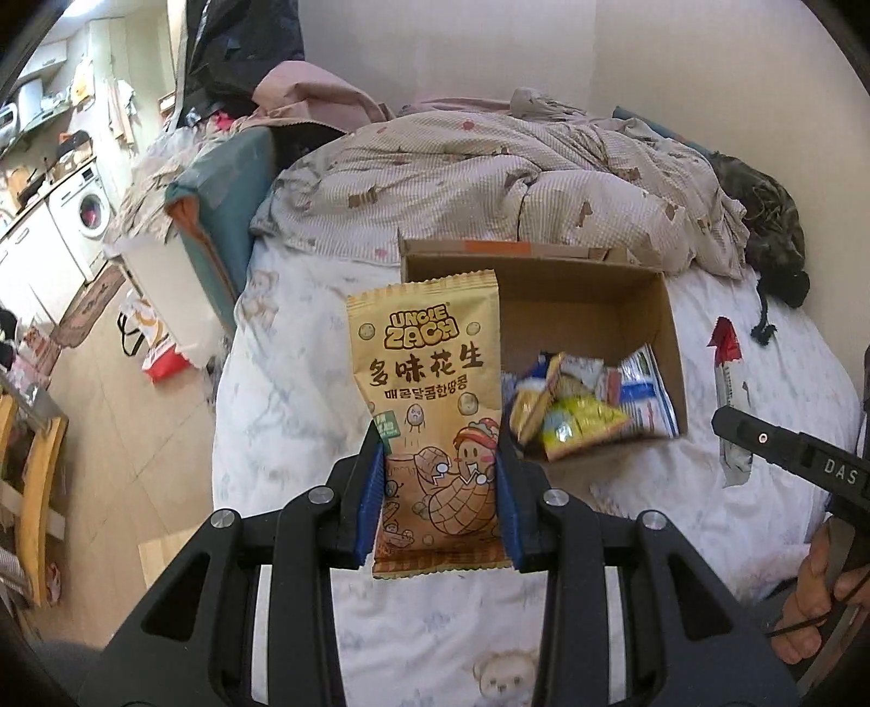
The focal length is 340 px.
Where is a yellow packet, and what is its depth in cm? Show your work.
Pixel: (424, 342)
Edges: (378, 430), (500, 417)
Size in pixels = √((500 − 378)² + (430 − 417)²) = 123 px
Actual size ≈ 4.0 cm
Depth = focal length × actual size / size in pixels = 340 × 4.0 / 123 = 11.1 cm
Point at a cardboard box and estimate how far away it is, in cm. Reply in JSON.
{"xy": [566, 298], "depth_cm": 38.2}
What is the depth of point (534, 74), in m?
1.199
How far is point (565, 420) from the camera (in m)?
0.273
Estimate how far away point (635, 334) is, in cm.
36.1
